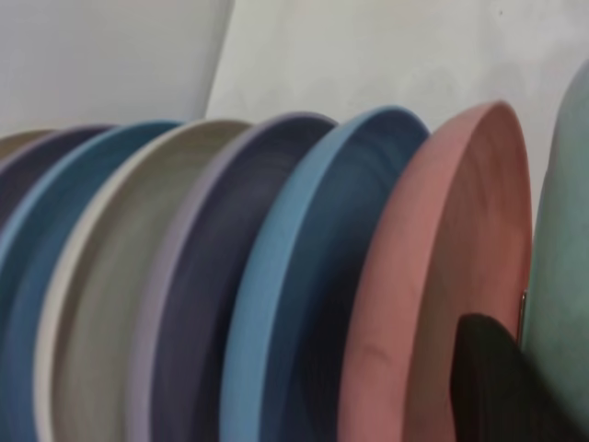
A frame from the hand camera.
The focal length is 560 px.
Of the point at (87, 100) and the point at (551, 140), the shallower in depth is the point at (551, 140).
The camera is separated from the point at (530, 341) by 12 centimeters.
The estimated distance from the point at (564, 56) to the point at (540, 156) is 7 centimeters.
